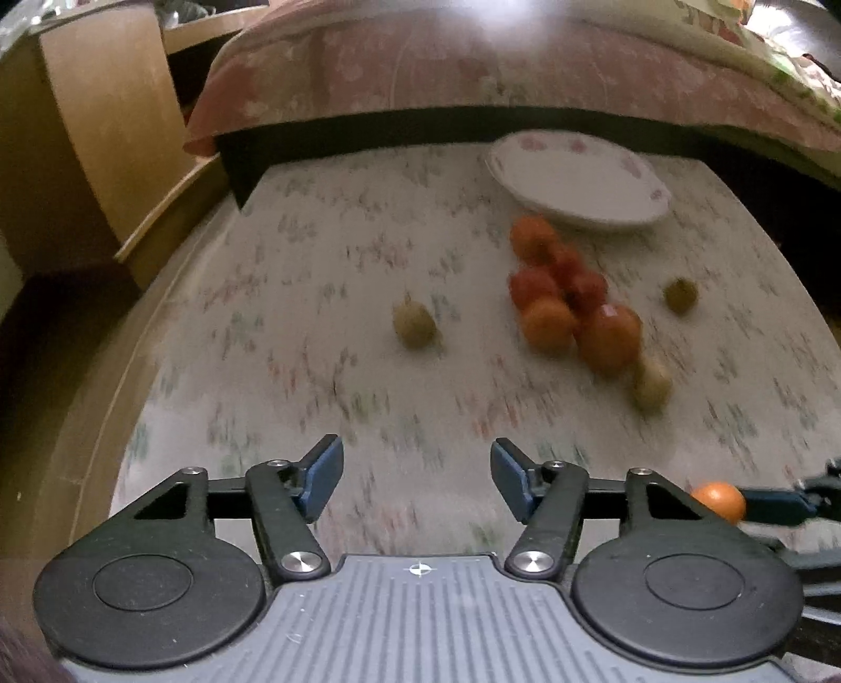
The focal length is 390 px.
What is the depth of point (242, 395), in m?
0.220
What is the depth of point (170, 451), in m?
0.194
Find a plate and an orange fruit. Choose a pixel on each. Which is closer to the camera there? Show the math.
Plate: at (585, 181), depth ≈ 34.3 cm
Orange fruit: at (547, 323), depth ≈ 21.6 cm
Compare the depths: 21.6 < 34.3
Answer: orange fruit
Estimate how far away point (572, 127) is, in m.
0.378
